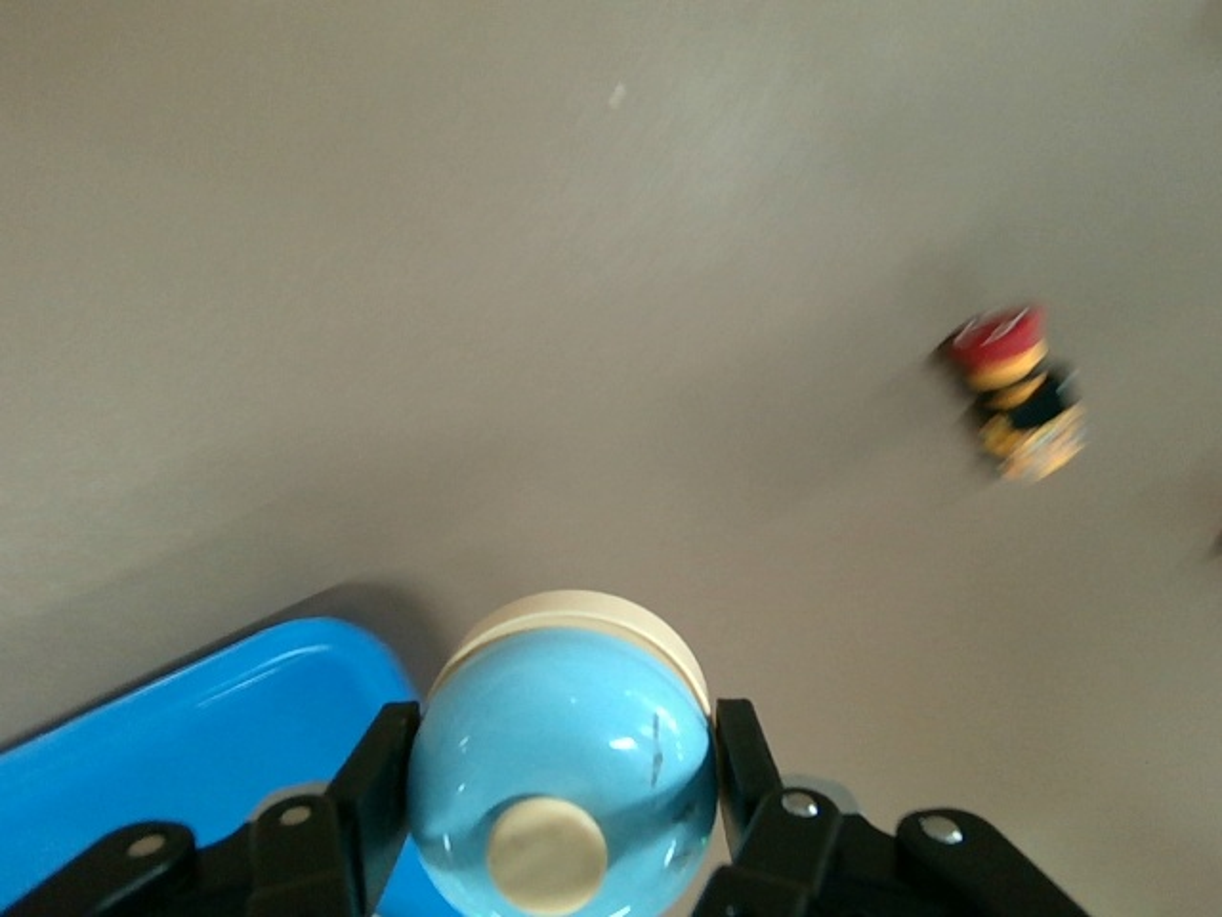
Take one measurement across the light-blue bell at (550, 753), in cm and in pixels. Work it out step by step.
Actual span ≈ 5.4 cm
Edge pixels: (413, 753), (715, 753)
Apparent span = 715 - 413 = 302 px
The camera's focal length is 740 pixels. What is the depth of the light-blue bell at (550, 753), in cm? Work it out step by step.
Distance from the camera = focal length × actual span / apparent span = 740 × 5.4 / 302 = 13.2 cm
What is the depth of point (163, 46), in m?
0.285
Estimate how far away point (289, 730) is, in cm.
33.4
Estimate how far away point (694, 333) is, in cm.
34.1
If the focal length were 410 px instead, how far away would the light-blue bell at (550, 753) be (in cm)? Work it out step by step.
Distance from the camera = focal length × actual span / apparent span = 410 × 5.4 / 302 = 7.3 cm
